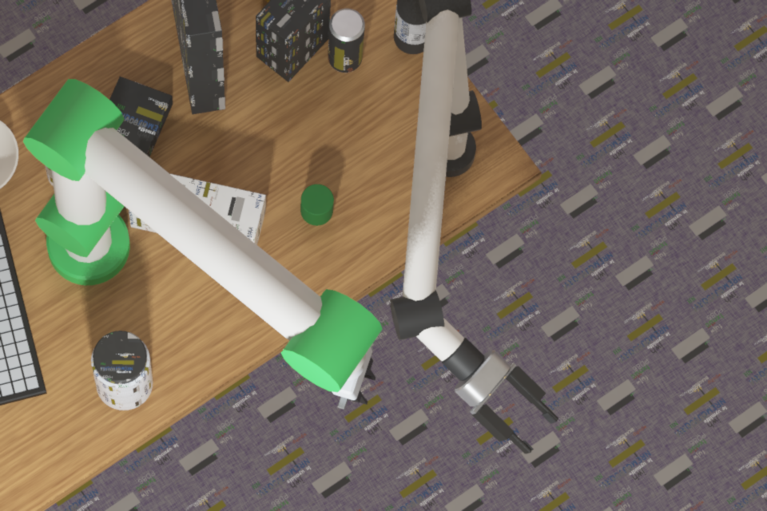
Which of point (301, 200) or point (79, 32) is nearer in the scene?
point (301, 200)

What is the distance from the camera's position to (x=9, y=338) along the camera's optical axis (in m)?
4.37

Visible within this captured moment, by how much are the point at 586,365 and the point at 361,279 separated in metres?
0.99

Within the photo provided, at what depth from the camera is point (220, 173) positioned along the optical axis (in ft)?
14.69

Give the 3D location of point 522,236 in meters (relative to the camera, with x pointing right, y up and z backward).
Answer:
(0.254, 0.034, -5.393)

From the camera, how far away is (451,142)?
14.402 ft

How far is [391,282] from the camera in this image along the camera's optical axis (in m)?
5.36

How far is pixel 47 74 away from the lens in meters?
4.52

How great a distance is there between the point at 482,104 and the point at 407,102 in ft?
0.37

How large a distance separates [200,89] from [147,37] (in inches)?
7.02

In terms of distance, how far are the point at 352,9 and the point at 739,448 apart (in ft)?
4.01

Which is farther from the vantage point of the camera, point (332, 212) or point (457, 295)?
point (457, 295)

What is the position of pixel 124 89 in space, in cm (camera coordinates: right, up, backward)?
(-39.2, 25.0, -447.6)

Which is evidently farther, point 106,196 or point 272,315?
point 106,196

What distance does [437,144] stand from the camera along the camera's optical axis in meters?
4.16

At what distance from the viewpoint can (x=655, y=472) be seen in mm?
5261

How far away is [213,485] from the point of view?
5225 mm
